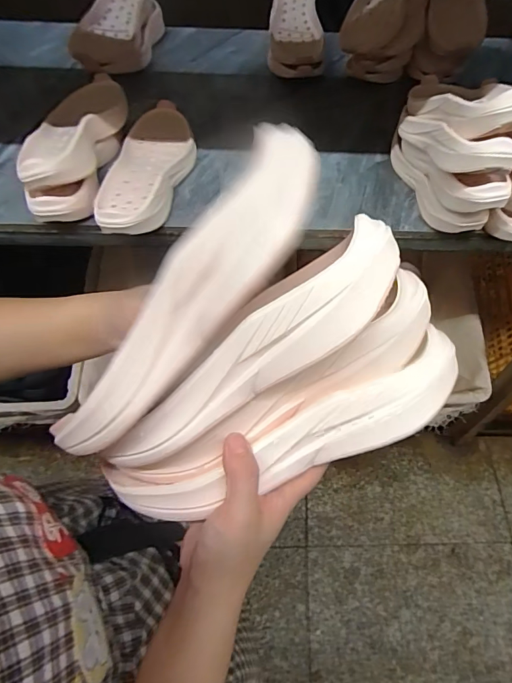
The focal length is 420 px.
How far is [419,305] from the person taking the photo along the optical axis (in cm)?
28.0

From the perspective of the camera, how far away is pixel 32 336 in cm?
39.4

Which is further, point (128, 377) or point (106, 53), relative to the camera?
point (106, 53)

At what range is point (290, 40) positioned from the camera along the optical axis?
82.8 centimetres

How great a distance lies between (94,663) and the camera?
0.292m

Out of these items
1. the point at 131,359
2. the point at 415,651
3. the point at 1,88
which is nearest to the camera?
the point at 131,359

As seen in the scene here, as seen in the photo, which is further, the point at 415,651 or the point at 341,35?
the point at 415,651

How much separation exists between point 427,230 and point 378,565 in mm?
1017

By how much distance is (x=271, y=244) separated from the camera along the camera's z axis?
233 mm

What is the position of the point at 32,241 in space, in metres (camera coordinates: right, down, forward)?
(-0.324, -0.151, 0.671)

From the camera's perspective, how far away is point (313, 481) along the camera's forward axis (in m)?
0.312

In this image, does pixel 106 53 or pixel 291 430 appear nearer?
pixel 291 430

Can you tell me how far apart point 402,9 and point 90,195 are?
0.696 metres

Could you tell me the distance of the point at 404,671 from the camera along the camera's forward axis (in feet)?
3.537

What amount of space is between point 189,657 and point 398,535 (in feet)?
3.711

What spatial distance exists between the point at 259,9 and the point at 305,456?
1718 millimetres

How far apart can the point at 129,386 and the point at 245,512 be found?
0.109 m

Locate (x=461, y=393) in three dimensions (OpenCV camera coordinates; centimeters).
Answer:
(49.0, 12.0, 94.4)

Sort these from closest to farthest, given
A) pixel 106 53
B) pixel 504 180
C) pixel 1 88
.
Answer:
pixel 504 180, pixel 106 53, pixel 1 88

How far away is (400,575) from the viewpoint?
118.4 centimetres

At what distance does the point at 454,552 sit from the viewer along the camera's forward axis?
1.202 metres

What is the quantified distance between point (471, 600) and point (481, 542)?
160mm

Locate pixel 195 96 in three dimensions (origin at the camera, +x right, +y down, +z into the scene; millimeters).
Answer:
(-117, -509, 877)
